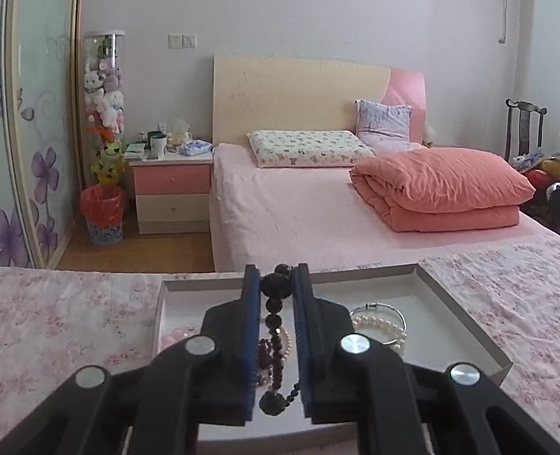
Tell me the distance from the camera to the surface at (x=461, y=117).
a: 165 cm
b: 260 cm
b
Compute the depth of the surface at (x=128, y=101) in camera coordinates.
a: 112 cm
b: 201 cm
b
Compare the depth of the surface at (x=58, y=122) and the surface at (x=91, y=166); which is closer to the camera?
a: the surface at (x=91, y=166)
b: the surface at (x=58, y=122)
b
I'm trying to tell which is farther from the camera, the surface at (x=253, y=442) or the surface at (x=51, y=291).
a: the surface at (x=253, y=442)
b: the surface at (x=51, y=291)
b
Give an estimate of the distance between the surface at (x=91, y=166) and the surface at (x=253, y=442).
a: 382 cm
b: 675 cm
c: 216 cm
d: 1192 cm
c
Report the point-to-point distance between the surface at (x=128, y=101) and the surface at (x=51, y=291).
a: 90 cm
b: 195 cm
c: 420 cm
b
